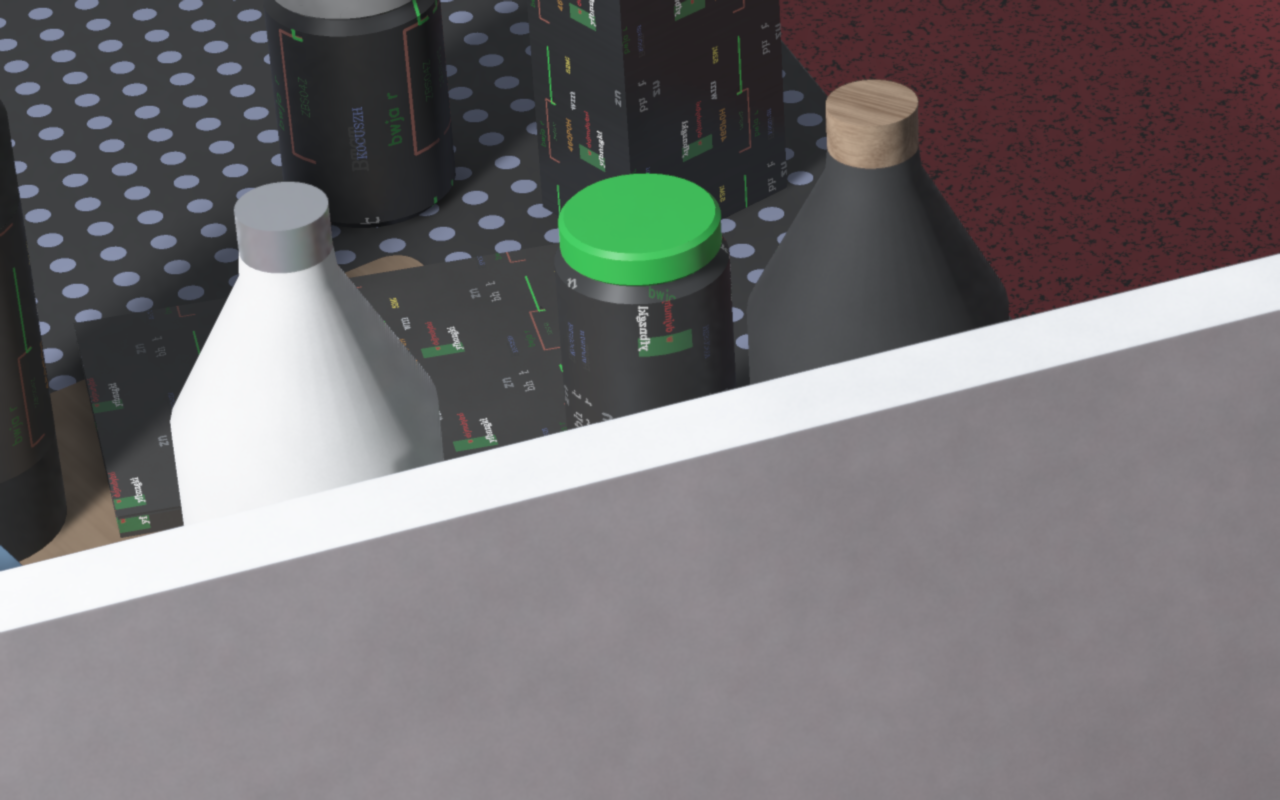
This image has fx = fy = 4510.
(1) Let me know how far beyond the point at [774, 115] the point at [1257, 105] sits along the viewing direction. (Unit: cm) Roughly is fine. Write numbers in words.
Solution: one hundred fifty centimetres
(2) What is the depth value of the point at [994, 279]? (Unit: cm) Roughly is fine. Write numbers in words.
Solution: one hundred fifty-one centimetres
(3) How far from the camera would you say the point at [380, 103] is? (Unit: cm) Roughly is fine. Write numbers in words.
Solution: one hundred ninety-eight centimetres
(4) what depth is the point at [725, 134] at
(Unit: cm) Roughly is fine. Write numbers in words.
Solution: one hundred ninety-nine centimetres
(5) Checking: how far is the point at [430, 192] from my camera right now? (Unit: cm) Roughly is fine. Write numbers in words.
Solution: two hundred two centimetres
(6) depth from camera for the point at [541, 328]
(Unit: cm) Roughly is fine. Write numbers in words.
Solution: one hundred ninety-two centimetres
